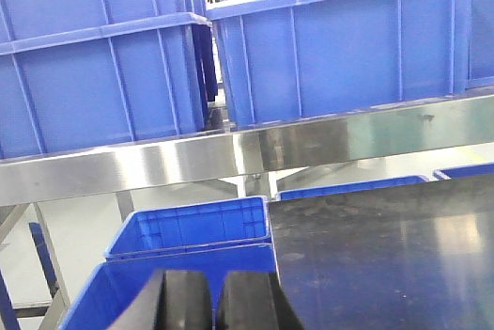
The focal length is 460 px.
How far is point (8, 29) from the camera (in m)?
0.614
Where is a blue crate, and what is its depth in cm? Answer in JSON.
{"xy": [301, 55], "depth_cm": 62.8}
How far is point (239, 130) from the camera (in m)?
0.615
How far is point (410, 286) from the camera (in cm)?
39.9
